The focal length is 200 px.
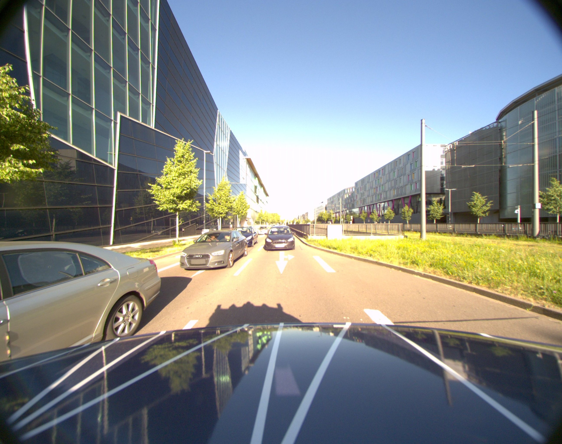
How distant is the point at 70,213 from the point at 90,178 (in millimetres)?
2550

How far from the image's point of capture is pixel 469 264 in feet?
22.0

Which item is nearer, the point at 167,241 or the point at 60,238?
the point at 60,238

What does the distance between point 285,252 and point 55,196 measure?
12503mm

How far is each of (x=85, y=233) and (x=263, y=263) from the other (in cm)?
1150

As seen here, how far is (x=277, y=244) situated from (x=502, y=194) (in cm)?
5629

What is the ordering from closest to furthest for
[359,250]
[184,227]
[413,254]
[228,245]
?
[228,245]
[413,254]
[359,250]
[184,227]

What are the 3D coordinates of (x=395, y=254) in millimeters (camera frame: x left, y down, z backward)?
(-5291, 1405, -9182)

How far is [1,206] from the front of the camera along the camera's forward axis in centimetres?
832

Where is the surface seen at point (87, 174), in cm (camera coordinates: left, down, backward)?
(1176, -301, -1195)

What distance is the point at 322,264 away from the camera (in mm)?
7923

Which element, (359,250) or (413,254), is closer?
(413,254)

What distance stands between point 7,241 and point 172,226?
12383 millimetres

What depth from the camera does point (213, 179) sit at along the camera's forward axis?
3364cm

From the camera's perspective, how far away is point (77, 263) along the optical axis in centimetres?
239

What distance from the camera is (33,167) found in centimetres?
568

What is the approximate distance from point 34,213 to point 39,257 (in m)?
11.4

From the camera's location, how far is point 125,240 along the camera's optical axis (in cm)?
1482

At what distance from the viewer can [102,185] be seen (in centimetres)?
1296

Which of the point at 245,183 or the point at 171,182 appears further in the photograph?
the point at 245,183

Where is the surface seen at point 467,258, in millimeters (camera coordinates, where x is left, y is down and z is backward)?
(-7676, 1402, -8181)

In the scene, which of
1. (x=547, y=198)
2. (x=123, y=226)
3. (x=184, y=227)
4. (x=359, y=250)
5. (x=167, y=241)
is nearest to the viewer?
(x=359, y=250)

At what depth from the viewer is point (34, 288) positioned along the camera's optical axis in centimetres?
199
